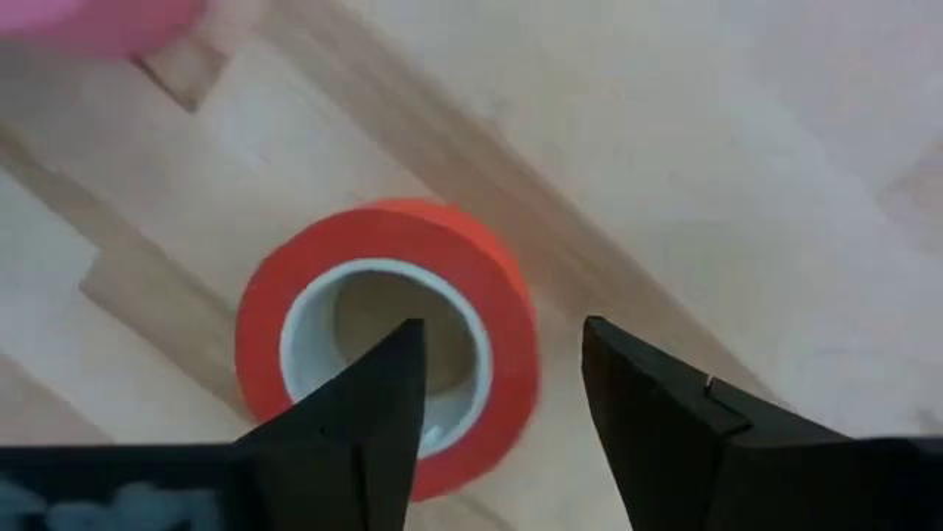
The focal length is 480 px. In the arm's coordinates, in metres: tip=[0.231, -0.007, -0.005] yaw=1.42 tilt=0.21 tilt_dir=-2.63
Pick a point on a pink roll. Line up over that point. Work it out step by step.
Pink roll: pixel (145, 28)
Going straight down, the gripper lands at: (515, 346)
Error right in the picture ≈ -0.085 m
Error up in the picture ≈ 0.071 m
Picture right, in the arm's axes = (cos(yaw), sin(yaw)) = (cos(1.42), sin(1.42)) = (0.150, 0.989)
Picture up, in the arm's axes = (-sin(yaw), cos(yaw)) = (-0.989, 0.150)
Move = error right × picture right + error up × picture up = -0.085 × (0.150, 0.989) + 0.071 × (-0.989, 0.150) = (-0.083, -0.073) m
Goal = tip + move = (0.231, -0.007) + (-0.083, -0.073) = (0.148, -0.080) m
Length of the move = √((-0.083)² + (-0.073)²) = 0.111 m
Lined up before the move (within 0.02 m)? 0.111 ≥ 0.02, so no
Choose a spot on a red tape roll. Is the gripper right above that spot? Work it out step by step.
Red tape roll: pixel (414, 238)
Going straight down, the gripper lands at: (515, 346)
Error right in the picture ≈ -0.020 m
Error up in the picture ≈ 0.026 m
Picture right, in the arm's axes = (cos(yaw), sin(yaw)) = (cos(1.42), sin(1.42)) = (0.150, 0.989)
Picture up, in the arm's axes = (-sin(yaw), cos(yaw)) = (-0.989, 0.150)
Move = error right × picture right + error up × picture up = -0.020 × (0.150, 0.989) + 0.026 × (-0.989, 0.150) = (-0.029, -0.016) m
Goal = tip + move = (0.231, -0.007) + (-0.029, -0.016) = (0.202, -0.023) m
Length of the move = √((-0.029)² + (-0.016)²) = 0.033 m
Lined up (within 0.02 m)? 0.033 ≥ 0.02, so no
